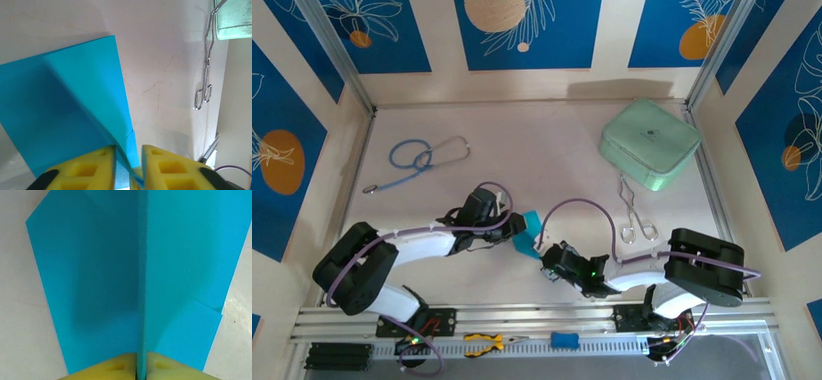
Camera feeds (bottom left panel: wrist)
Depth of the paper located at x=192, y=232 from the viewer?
Depth: 12.5 centimeters.
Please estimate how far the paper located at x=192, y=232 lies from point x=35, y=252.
About 7.3 centimeters.
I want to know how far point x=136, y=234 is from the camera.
About 12.2 centimeters from the camera.
